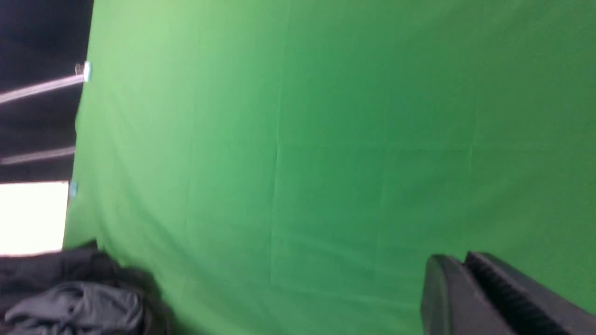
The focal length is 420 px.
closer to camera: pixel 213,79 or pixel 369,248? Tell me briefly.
Pixel 369,248, by the look of it.
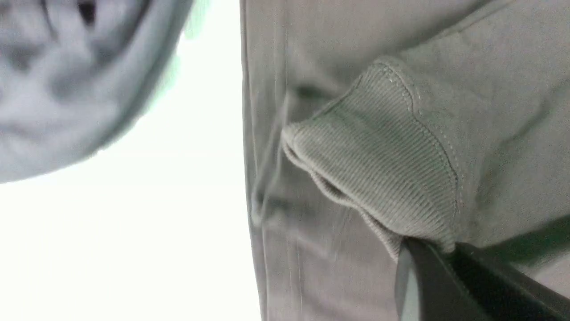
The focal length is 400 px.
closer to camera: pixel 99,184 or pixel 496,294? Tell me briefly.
Pixel 496,294, by the look of it.
